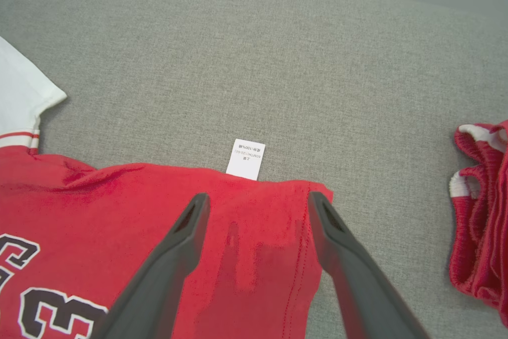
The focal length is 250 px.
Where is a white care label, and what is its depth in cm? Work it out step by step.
Location: (247, 153)
Edges: (241, 176), (250, 141)
Apparent size = sqrt((250 - 241)^2 + (176 - 141)^2) = 36 px
Actual size ≈ 3.1 cm
Depth = focal length * actual size / apparent size = 250 * 3.1 / 36 = 21.5 cm
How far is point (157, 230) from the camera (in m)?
0.18
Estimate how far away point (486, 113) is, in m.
0.22
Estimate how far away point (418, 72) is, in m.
0.23
